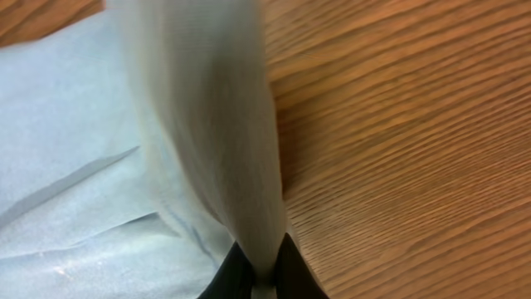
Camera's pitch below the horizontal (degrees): 73
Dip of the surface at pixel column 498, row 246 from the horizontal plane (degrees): 0
